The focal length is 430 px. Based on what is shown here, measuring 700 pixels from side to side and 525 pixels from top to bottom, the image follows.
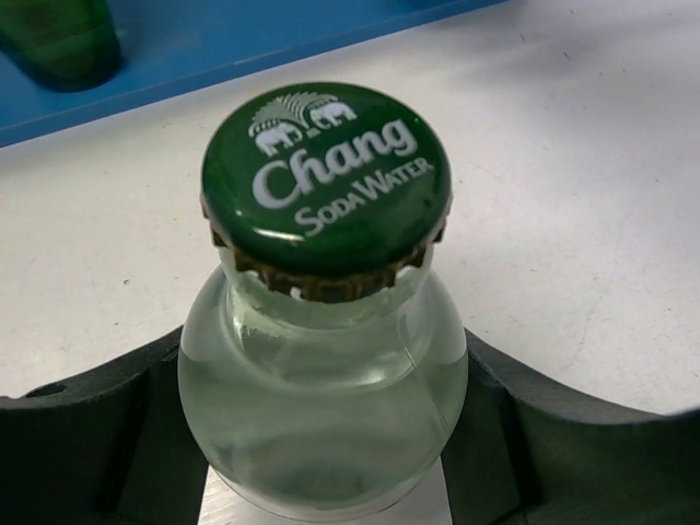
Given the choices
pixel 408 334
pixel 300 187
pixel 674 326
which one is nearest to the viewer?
pixel 300 187

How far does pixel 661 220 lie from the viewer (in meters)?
0.255

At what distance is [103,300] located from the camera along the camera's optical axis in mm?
214

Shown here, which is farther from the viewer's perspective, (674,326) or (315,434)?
(674,326)

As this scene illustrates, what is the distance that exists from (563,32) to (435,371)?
36.0 centimetres

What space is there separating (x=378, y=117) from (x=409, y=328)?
0.039m

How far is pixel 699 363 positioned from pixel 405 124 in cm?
23.3

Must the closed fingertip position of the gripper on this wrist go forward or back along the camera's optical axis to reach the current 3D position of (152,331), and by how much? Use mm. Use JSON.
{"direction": "forward", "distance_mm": 59}

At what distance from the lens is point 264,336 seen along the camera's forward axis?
3.06 inches

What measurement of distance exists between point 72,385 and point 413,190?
7.2 centimetres

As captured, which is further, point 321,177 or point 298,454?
point 298,454

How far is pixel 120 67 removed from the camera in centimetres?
28.1

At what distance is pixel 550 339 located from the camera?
0.709 feet

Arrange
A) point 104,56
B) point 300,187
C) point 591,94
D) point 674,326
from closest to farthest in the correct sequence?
point 300,187 → point 674,326 → point 104,56 → point 591,94

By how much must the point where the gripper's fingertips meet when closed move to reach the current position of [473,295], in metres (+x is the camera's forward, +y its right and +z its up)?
(0.076, 0.072, 0.002)

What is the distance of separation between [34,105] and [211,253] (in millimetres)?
155

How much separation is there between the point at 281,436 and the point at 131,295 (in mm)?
164

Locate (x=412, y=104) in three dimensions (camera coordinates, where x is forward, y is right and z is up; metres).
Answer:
(0.291, 0.044, 0.110)

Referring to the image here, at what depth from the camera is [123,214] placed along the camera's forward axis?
23.9cm

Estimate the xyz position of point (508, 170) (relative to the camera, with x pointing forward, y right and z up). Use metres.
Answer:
(0.268, 0.100, 0.060)

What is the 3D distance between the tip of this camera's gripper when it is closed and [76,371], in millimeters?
134

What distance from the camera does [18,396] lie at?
0.191 meters

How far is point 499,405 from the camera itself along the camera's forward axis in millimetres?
76

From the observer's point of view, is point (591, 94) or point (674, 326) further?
point (591, 94)

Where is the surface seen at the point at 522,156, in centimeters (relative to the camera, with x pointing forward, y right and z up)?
(27.4, 11.2, 7.0)

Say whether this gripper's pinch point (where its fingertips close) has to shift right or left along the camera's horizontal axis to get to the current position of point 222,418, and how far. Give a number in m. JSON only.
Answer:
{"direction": "left", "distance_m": 0.020}

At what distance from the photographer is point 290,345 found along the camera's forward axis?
3.02 inches
